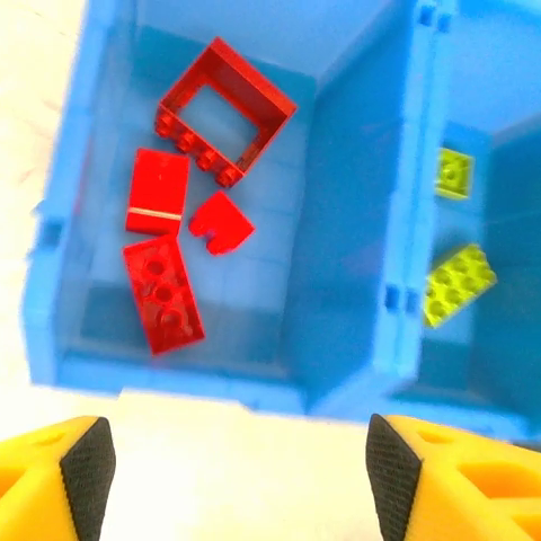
| end effector to the blue bin at (311, 309) axial | 152 millimetres |
| fingertip-to-blue bin at (311, 309) lateral offset | right: 43 millimetres |
